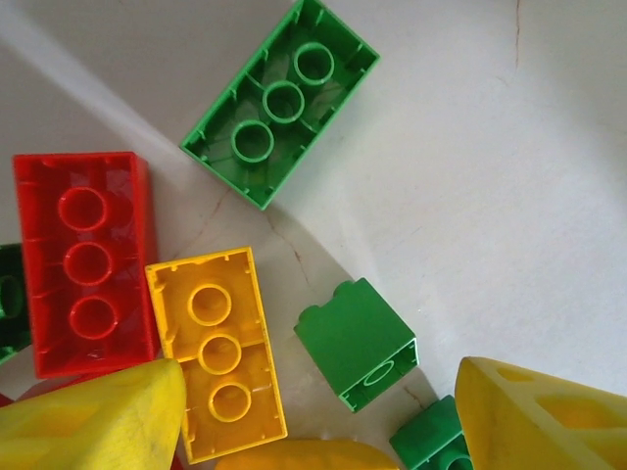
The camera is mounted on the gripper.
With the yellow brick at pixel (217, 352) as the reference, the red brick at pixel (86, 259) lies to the left in the picture.
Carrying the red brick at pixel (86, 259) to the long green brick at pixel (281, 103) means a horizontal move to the right in the frame.
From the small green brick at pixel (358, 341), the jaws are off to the left as seen in the photo.
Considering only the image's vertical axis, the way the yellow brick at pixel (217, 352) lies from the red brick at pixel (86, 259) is down.
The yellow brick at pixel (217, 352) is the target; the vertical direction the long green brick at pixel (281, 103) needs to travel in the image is down.
